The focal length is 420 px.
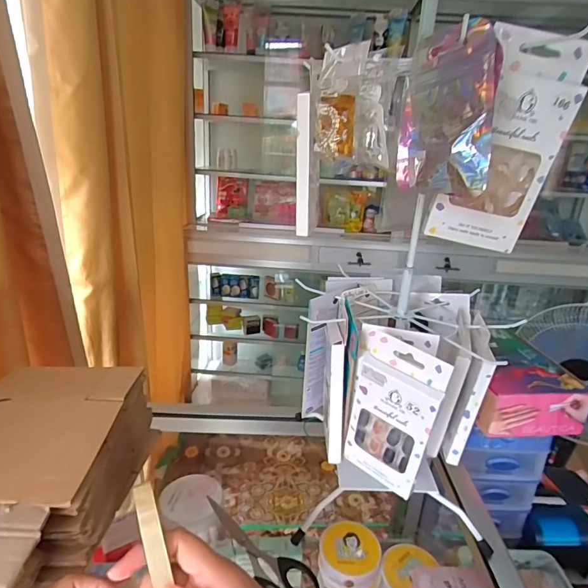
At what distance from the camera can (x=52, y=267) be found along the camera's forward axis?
87.8 cm

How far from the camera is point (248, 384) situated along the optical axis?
207.0 centimetres

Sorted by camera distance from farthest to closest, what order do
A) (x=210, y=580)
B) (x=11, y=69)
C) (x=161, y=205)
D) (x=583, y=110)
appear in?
1. (x=583, y=110)
2. (x=161, y=205)
3. (x=11, y=69)
4. (x=210, y=580)

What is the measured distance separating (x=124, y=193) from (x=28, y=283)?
37.5cm

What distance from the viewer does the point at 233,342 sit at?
2.01 m

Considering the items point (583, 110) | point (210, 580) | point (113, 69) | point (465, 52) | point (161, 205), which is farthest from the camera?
point (583, 110)

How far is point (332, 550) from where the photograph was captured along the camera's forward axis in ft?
1.86

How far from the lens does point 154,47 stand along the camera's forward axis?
1.28m

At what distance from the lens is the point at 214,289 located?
76.01 inches

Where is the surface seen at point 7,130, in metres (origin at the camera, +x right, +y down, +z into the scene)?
(-0.519, -0.296, 0.757)

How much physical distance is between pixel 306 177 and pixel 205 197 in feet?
6.00

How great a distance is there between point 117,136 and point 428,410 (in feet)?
3.53

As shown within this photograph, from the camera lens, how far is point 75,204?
41.00 inches

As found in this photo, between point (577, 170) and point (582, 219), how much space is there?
25.8 centimetres

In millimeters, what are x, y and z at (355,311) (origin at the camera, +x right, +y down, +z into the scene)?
(68, 20, 461)

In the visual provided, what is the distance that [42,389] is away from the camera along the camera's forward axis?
0.48 metres

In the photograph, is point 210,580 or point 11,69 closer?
point 210,580

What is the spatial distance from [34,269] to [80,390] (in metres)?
0.53

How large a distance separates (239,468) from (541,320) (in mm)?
1335

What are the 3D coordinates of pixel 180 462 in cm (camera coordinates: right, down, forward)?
(-50.4, 75.1, 186.4)

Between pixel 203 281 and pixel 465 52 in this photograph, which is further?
pixel 203 281

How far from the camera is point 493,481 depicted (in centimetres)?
61.7
